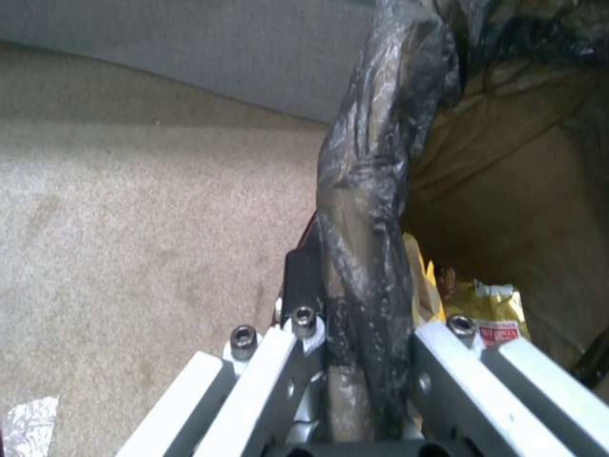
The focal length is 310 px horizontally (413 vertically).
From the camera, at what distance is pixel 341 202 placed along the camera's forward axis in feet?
0.32

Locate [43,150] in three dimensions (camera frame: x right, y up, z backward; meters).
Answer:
(-0.396, 0.096, -0.465)

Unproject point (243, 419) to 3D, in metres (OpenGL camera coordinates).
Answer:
(-0.014, -0.032, -0.071)

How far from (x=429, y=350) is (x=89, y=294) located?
0.44m

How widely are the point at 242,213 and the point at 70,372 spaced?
0.26 m

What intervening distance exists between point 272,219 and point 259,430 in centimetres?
41.3

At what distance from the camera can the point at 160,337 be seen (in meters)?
0.39

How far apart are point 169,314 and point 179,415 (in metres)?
0.36

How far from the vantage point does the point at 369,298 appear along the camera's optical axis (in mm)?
93

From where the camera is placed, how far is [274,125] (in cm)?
56.1

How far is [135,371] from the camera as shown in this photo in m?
0.37

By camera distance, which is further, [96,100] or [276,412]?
[96,100]

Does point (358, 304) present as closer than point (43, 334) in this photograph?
Yes

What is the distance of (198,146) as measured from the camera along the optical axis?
51.6cm

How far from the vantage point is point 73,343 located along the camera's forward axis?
14.49 inches

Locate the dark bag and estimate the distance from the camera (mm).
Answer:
(368,190), 95 mm

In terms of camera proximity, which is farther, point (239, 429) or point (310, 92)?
point (310, 92)

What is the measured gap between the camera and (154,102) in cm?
54.0
